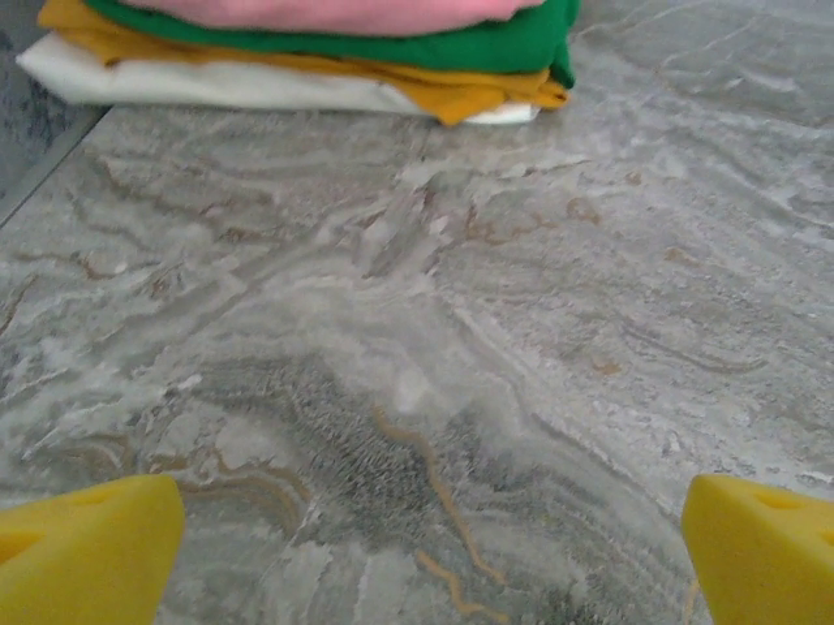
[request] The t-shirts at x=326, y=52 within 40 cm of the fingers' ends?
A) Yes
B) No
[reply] A) Yes
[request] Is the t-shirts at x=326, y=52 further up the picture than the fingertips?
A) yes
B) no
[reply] A) yes
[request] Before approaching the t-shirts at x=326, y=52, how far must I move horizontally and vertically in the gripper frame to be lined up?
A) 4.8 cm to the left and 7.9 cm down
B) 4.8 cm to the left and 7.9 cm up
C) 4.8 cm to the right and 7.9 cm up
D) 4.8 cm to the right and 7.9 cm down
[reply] B) 4.8 cm to the left and 7.9 cm up
